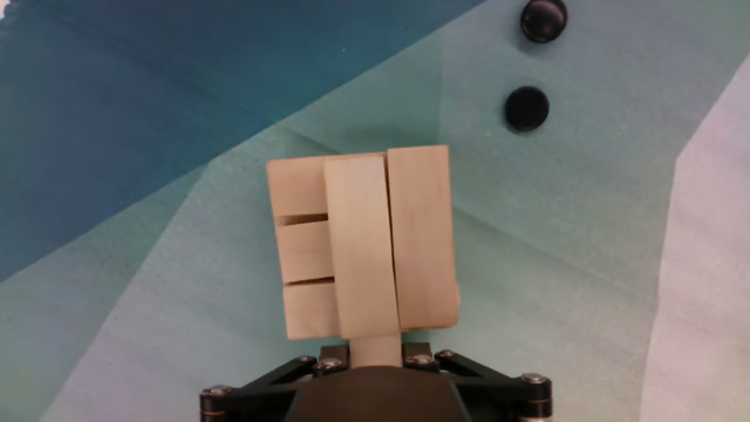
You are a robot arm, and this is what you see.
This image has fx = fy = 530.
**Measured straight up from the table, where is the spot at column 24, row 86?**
It's 0.0 centimeters up.

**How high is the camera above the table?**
It's 27.7 centimeters up.

